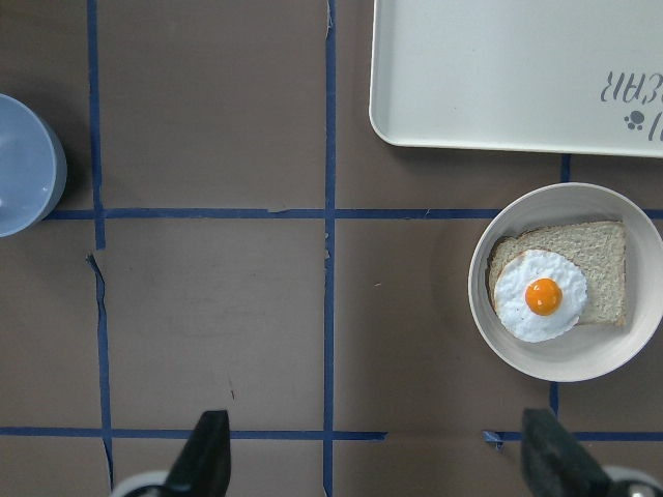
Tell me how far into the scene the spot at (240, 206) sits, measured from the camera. 0.497 metres from the camera.
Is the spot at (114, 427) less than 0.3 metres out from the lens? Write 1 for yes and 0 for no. 0
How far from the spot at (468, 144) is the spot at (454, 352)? 0.217 metres
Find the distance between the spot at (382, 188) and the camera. Close to 0.494 metres.
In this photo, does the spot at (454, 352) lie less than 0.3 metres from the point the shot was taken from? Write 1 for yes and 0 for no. 0
